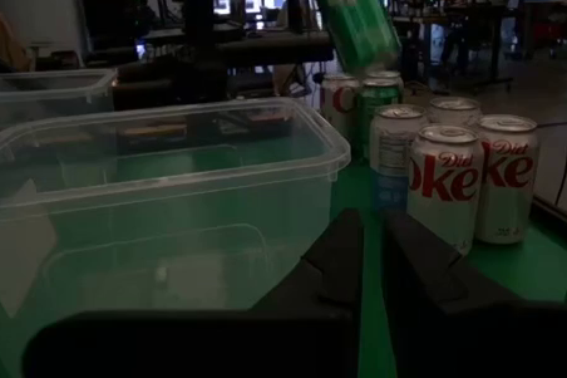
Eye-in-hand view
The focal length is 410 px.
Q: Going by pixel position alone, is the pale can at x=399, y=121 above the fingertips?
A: yes
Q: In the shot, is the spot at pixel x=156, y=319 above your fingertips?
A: no
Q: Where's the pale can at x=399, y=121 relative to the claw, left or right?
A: right
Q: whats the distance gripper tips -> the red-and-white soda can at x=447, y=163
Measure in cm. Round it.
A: about 25 centimeters
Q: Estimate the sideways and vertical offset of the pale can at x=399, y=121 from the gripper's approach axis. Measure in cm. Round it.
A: 7 centimeters right, 6 centimeters down
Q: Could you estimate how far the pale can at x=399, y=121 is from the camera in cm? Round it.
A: about 42 centimeters
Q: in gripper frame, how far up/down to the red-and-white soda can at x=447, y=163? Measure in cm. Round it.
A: 7 centimeters down
